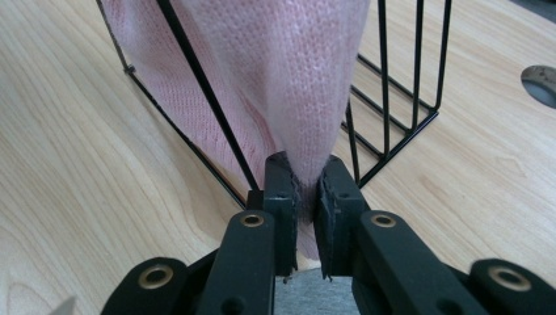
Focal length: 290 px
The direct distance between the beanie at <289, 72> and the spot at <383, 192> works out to 143 mm.
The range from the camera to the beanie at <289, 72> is 70 mm.
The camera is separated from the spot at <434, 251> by 172 mm.
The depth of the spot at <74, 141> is 198 mm.
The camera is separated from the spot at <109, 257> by 163 mm.
